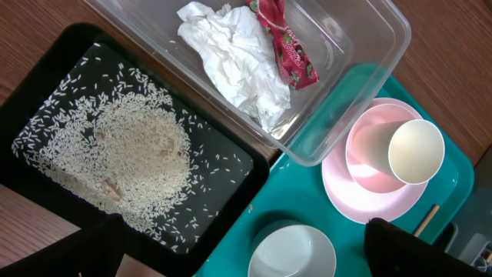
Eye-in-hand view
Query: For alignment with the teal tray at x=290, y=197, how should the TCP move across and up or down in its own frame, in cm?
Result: right by 6.4 cm, down by 16.2 cm
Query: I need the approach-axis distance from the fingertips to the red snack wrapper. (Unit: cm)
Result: 22.3 cm
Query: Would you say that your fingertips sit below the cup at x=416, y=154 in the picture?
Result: yes
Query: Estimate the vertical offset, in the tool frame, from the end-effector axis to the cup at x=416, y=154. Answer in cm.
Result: down by 7.6 cm
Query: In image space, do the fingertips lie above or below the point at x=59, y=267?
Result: above
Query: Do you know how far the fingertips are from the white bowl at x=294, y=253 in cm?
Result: 31.0 cm
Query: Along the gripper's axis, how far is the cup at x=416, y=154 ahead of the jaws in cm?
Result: 19.2 cm
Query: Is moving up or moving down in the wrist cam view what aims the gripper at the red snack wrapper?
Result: up
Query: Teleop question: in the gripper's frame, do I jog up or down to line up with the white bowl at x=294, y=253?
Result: down
